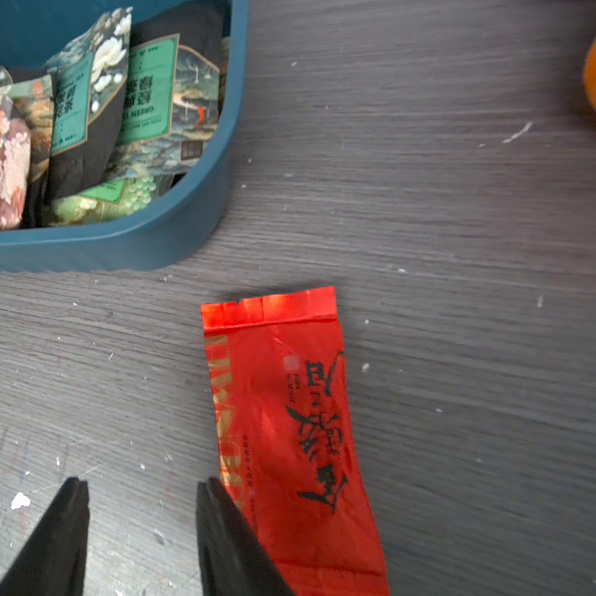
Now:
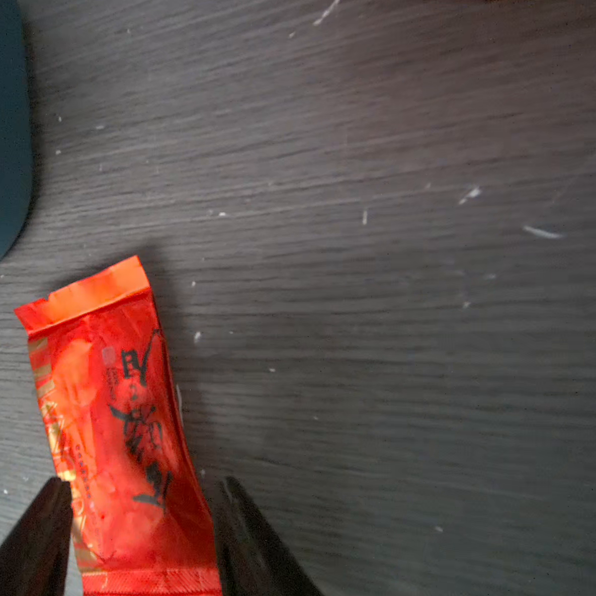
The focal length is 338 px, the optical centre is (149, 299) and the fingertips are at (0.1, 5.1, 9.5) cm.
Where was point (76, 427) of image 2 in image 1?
[247, 418]
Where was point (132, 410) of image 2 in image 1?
[311, 414]
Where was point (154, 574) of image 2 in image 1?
[311, 568]
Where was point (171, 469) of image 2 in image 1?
[345, 474]
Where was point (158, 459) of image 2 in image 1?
[334, 463]
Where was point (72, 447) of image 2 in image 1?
[240, 436]
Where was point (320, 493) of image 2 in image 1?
[479, 528]
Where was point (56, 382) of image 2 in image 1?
[233, 376]
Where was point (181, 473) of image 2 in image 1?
[351, 481]
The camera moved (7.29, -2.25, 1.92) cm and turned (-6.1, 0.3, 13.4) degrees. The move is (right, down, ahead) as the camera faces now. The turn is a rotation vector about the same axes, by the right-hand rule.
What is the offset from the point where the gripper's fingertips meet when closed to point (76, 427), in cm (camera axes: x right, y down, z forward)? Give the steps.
In image 1: (247, 418)
Lens distortion: small
Without the rotation = (247, 418) rotated by (6.1, -0.3, -13.4) degrees = (263, 354)
Parallax in x = 263 - 76 = 187 px
Pixels from centre = 263 - 149 = 114 px
Depth = (focal length × move right - pixels from centre × move ahead) / parallax = (338 × 7.29 - 114 × 1.92) / 187 = (2464.02 - 218.88) / 187 = 2245.14 / 187 = 12.0 cm
Right of the camera ≈ -2.6 cm
Down from the camera ≈ 4.2 cm
From the fingertips = (right, down, depth) - fingertips = (-2.6, 4.2, 12.0) - (0.1, 5.1, 9.5) = (-2.7, -0.9, 2.5) cm
If I closed now, would that point be between the fingertips? no
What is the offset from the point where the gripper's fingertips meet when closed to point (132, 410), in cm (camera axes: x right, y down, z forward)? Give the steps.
In image 1: (311, 414)
Lens distortion: small
Without the rotation = (311, 414) rotated by (6.1, -0.3, -13.4) degrees = (323, 336)
Parallax in x = 323 - 132 = 191 px
Pixels from centre = 323 - 149 = 174 px
Depth = (focal length × move right - pixels from centre × move ahead) / parallax = (338 × 7.29 - 174 × 1.92) / 191 = (2464.02 - 334.08) / 191 = 2129.94 / 191 = 11.2 cm
Right of the camera ≈ -0.6 cm
Down from the camera ≈ 3.4 cm
From the fingertips = (right, down, depth) - fingertips = (-0.6, 3.4, 11.2) - (0.1, 5.1, 9.5) = (-0.7, -1.7, 1.7) cm
If I closed now, would that point be between the fingertips? no
